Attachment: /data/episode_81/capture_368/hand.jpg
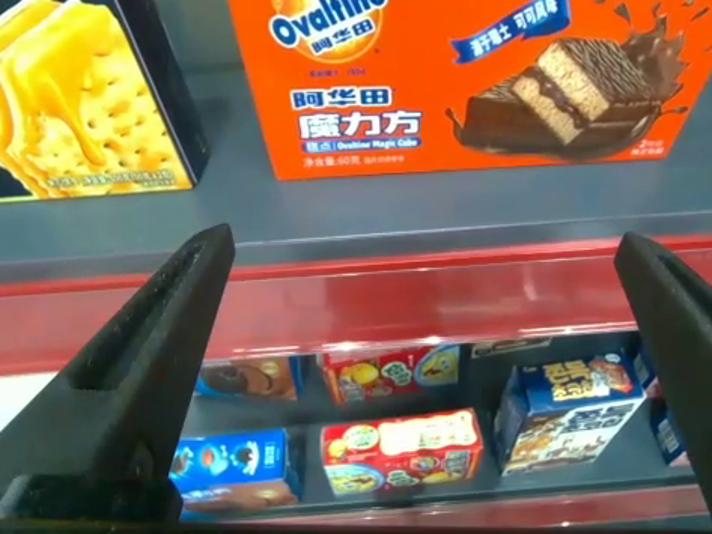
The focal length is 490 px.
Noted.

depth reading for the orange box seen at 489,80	22.2 centimetres
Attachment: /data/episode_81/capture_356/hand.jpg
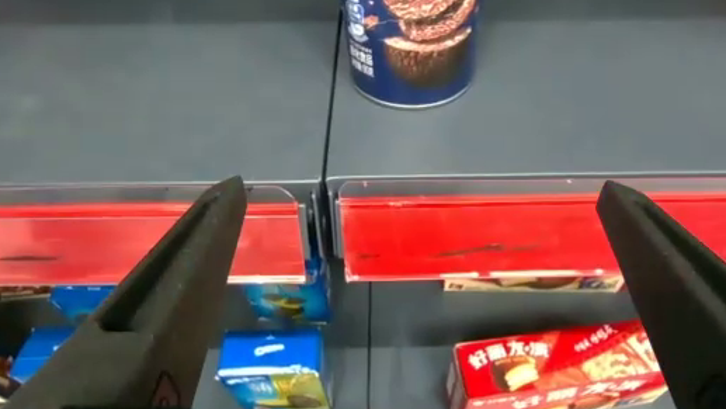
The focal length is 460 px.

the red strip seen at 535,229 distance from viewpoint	20.6 centimetres
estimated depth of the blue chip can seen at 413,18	21.0 centimetres
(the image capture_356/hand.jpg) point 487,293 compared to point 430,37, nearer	point 430,37
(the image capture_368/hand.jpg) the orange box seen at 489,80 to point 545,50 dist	2.6 centimetres
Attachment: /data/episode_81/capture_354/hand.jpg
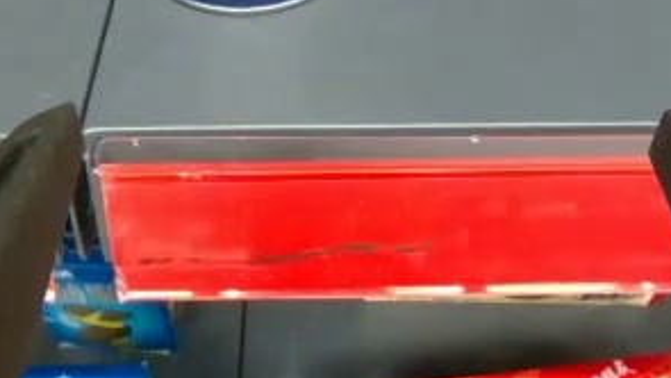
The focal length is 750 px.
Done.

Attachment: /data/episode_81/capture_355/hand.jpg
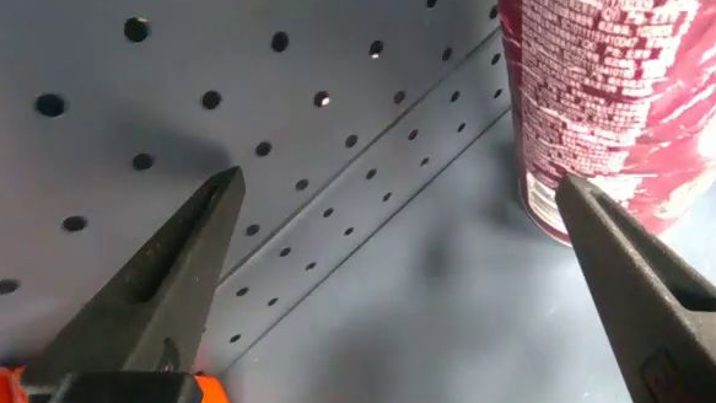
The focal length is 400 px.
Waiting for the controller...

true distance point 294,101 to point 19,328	10.2 centimetres
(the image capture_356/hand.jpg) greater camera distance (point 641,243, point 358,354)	point 358,354
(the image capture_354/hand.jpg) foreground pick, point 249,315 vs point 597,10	point 597,10
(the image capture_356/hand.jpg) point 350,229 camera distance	21.1 centimetres
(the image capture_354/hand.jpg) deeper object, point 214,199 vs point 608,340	point 608,340
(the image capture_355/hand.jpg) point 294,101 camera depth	12.1 centimetres
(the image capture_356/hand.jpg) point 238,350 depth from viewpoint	46.8 centimetres
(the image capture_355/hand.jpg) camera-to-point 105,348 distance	7.0 centimetres
